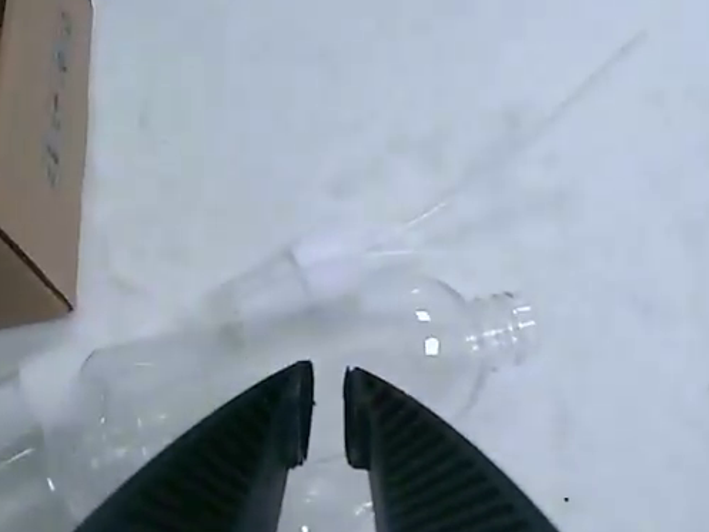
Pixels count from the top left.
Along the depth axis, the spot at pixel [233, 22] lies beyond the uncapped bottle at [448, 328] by 8.3 centimeters.
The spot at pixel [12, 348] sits 20.5 centimeters from the camera.
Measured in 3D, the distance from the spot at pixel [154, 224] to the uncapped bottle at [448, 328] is 10.9 centimeters.
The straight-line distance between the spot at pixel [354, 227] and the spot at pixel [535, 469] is 9.8 centimeters.
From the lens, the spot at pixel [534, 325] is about 20.1 centimeters away.
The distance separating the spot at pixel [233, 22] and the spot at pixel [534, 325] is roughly 18.5 centimeters.
